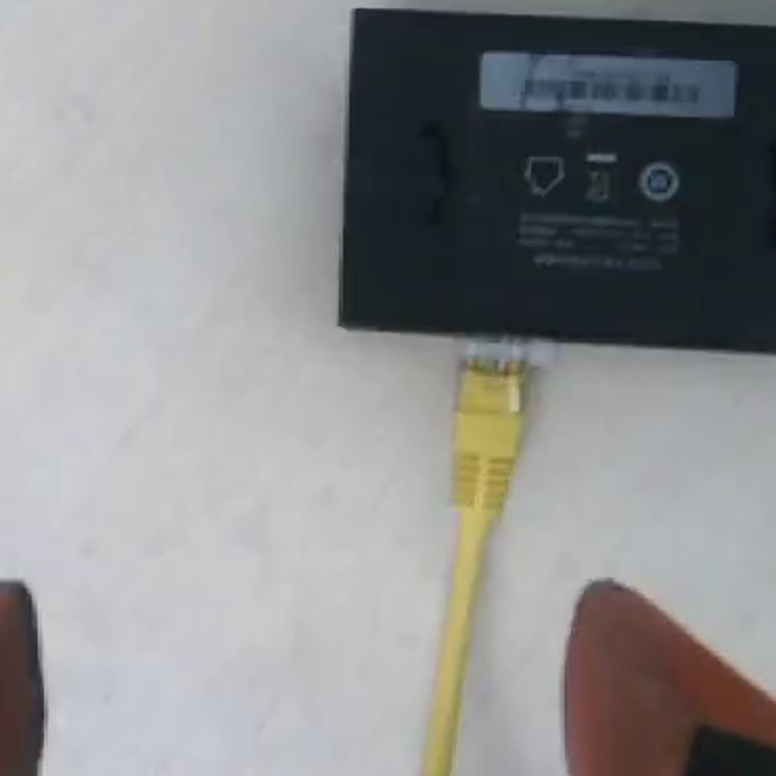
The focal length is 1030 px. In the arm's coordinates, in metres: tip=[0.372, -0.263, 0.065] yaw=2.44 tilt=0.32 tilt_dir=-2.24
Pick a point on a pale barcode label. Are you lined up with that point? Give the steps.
Pale barcode label: at (519, 82)
Going straight down, the gripper lands at: (308, 538)
Error right in the image: about 0.032 m
Error up in the image: about 0.077 m
Image right, in the arm's axes = (cos(yaw), sin(yaw)) = (cos(2.44), sin(2.44)) = (-0.764, 0.645)
Image up, in the arm's axes = (-sin(yaw), cos(yaw)) = (-0.645, -0.764)
Move = error right * image right + error up * image up = 0.032 * (-0.764, 0.645) + 0.077 * (-0.645, -0.764) = (-0.074, -0.038) m
New position = tip + move = (0.372, -0.263) + (-0.074, -0.038) = (0.298, -0.301) m
Length of the move = sqrt((-0.074)^2 + (-0.038)^2) = 0.083 m
Lined up (within 0.02 m)? 0.083 >= 0.02, so no
